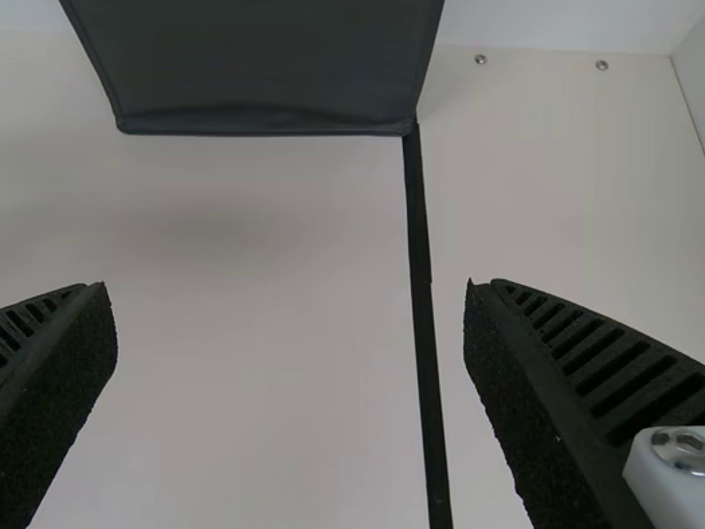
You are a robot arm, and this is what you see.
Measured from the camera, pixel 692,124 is 0.58 m away.
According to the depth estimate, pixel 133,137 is 0.51 m from the camera.
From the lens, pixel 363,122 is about 0.53 m away.
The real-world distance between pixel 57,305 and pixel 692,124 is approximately 0.66 m.
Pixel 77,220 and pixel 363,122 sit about 0.29 m from each other.
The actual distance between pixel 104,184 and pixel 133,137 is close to 0.06 m.
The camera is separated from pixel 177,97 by 0.48 m.
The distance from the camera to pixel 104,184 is 0.49 m.
